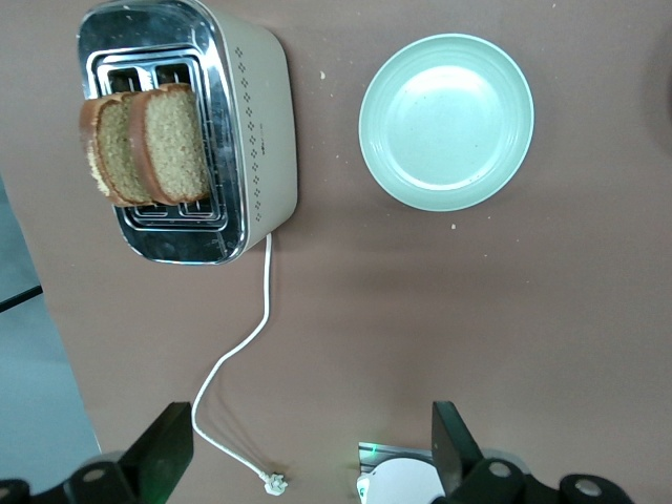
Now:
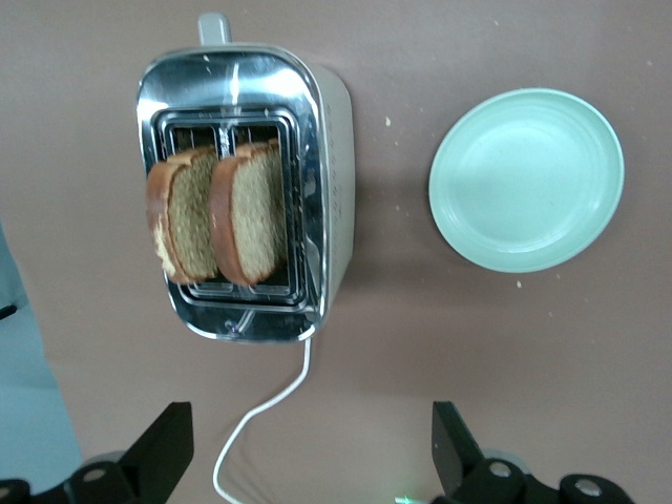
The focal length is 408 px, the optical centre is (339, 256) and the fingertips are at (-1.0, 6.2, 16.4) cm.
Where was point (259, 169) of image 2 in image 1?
[178, 104]
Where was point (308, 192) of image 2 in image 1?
[217, 122]
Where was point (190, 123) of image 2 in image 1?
[121, 66]
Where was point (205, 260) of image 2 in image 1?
[141, 188]
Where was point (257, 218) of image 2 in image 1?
[177, 146]
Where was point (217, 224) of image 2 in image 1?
[135, 145]
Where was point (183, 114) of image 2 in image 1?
[113, 58]
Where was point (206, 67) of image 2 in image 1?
[127, 15]
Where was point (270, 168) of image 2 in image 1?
[191, 105]
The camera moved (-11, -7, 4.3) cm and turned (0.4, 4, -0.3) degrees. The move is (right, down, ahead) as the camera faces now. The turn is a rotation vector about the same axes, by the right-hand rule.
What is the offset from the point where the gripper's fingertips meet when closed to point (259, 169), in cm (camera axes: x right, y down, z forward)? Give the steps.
Same point in image 1: (178, 104)
Lens distortion: small
With the camera's turn undone = (178, 104) rotated by (-0.4, -4, 0.3) degrees = (145, 102)
Shift in x = 145 − 259 = -114 px
Pixels from centre = 145 − 339 = -194 px
Depth = (focal length × move right − pixels from centre × move ahead) ÷ shift = (408 × (-11) − (-194) × 4.3) ÷ (-114) = (-4488 − (-834.2)) ÷ (-114) = -3653.8 ÷ (-114) = 32.1 cm
Right of the camera = (x − centre x) × depth ÷ focal length = (259 − 339) × 32.1 ÷ 408 = -6.3 cm
Down from the camera = (y − centre y) × depth ÷ focal length = (169 − 256) × 32.1 ÷ 408 = -6.8 cm
Offset = (right, down, depth) − fingertips = (-6.3, -6.8, 32.1) − (-1.0, 6.2, 16.4) = (-5.3, -13.0, 15.7) cm
Would the fingertips close on that exact spot? no
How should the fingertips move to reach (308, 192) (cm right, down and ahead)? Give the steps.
Same point in image 1: (217, 122)
Lens distortion: small
With the camera's turn undone = (217, 122) rotated by (-0.4, -4, 0.3) degrees = (186, 121)
Shift in x = 186 − 308 = -122 px
Pixels from centre = 186 − 339 = -153 px
Depth = (focal length × move right − pixels from centre × move ahead) ÷ shift = (408 × (-11) − (-153) × 4.3) ÷ (-122) = (-4488 − (-657.9)) ÷ (-122) = -3830.1 ÷ (-122) = 31.4 cm
Right of the camera = (x − centre x) × depth ÷ focal length = (308 − 339) × 31.4 ÷ 408 = -2.4 cm
Down from the camera = (y − centre y) × depth ÷ focal length = (192 − 256) × 31.4 ÷ 408 = -4.9 cm
Offset = (right, down, depth) − fingertips = (-2.4, -4.9, 31.4) − (-1.0, 6.2, 16.4) = (-1.4, -11.1, 15.0) cm
Would the fingertips close on that exact spot? no
